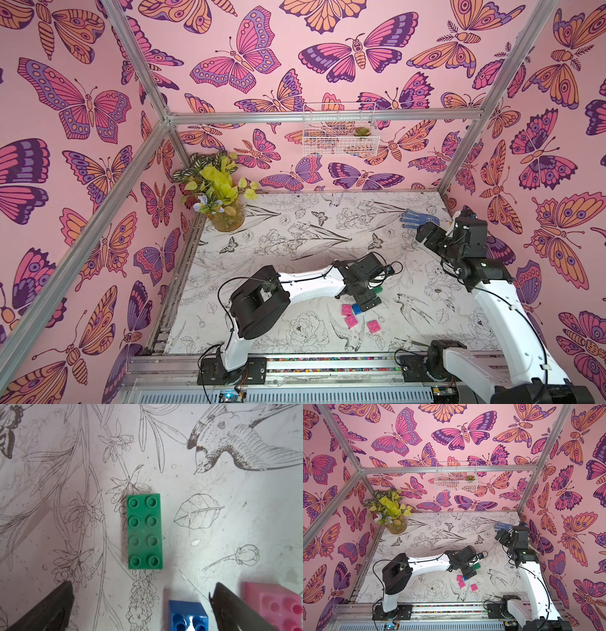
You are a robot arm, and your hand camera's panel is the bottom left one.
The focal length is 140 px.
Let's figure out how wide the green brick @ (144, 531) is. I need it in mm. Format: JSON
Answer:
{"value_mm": 31}
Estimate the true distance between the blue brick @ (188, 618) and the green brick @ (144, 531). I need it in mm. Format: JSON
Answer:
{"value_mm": 79}
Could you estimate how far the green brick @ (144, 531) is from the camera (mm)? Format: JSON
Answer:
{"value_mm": 127}
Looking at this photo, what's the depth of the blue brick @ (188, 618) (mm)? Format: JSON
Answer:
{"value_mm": 121}
